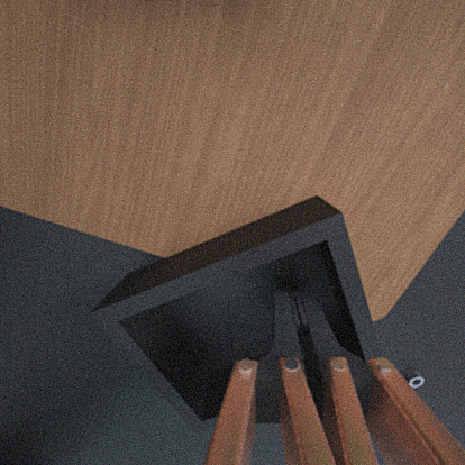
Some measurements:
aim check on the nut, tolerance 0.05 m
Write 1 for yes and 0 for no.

0

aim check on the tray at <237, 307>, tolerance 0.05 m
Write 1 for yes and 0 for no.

1

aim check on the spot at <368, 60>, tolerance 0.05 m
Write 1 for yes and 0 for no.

0

